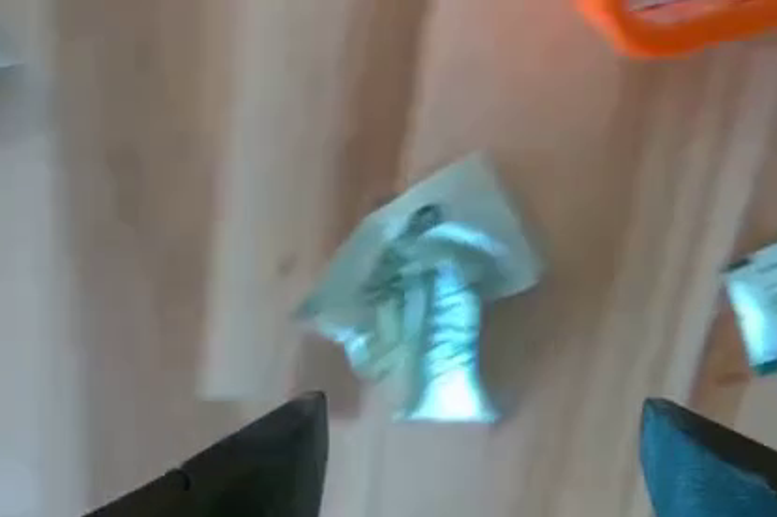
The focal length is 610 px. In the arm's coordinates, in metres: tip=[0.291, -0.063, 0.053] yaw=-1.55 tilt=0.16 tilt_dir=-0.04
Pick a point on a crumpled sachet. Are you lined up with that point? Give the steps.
Crumpled sachet: pixel (420, 302)
Where the gripper would land: (475, 357)
Offset right in the image ≈ -0.015 m
Offset up in the image ≈ 0.015 m
Image right, in the arm's axes = (cos(yaw), sin(yaw)) = (cos(-1.55), sin(-1.55)) = (0.021, -1.000)
Image up, in the arm's axes = (-sin(yaw), cos(yaw)) = (1.000, 0.021)
Move = offset right * image right + offset up * image up = -0.015 * (0.021, -1.000) + 0.015 * (1.000, 0.021) = (0.015, 0.015) m
Goal = tip + move = (0.291, -0.063) + (0.015, 0.015) = (0.306, -0.048) m
Length of the move = sqrt(0.015^2 + 0.015^2) = 0.021 m
Lined up (within 0.02 m)? 0.021 >= 0.02, so no
